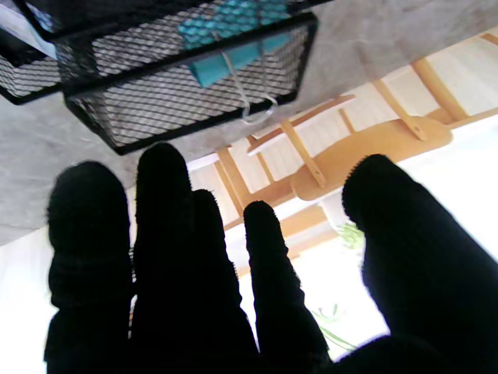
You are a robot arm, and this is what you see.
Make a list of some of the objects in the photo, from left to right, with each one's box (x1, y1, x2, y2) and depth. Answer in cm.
teal cloth: [178, 0, 290, 88]; 11.1 cm
green plant: [311, 304, 357, 351]; 28.2 cm
green plant: [338, 221, 365, 252]; 29.6 cm

